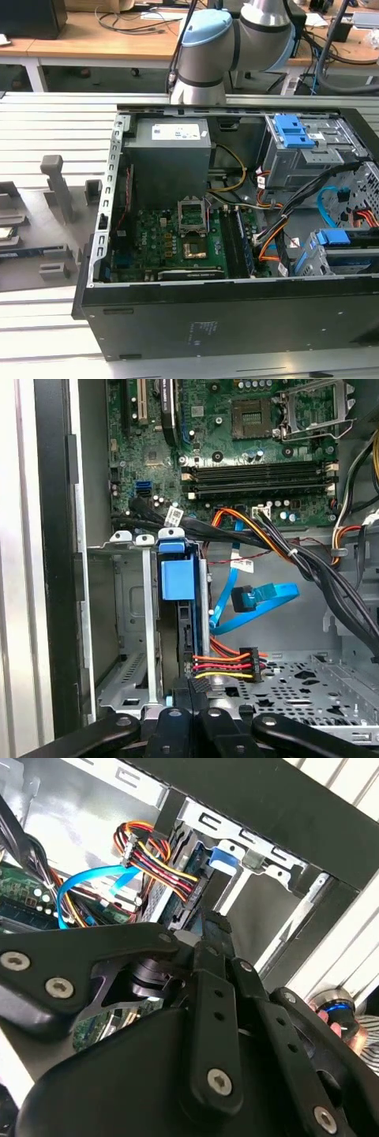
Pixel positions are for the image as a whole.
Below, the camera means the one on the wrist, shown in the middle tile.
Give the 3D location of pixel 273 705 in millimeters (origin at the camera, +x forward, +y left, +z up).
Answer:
(252, -67, -109)

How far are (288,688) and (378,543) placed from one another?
0.147 meters

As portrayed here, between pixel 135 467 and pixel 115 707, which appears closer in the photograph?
pixel 115 707

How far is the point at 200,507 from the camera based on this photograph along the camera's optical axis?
34.5cm

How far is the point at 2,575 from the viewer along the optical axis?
37.4 cm

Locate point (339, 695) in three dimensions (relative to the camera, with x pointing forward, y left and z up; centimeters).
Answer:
(26.6, -12.5, -10.6)

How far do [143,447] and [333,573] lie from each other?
0.233 meters

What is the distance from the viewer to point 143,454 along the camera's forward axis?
13.62 inches

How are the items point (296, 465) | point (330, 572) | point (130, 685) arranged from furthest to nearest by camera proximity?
1. point (296, 465)
2. point (330, 572)
3. point (130, 685)

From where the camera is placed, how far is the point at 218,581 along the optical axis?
359 mm

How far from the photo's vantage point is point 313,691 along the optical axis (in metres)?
0.278

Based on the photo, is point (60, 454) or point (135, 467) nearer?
point (60, 454)

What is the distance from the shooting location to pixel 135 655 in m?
0.337

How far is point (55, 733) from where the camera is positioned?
0.195m

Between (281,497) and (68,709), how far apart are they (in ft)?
0.924

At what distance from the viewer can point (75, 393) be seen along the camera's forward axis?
7.77 inches

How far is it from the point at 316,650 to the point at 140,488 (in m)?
0.269
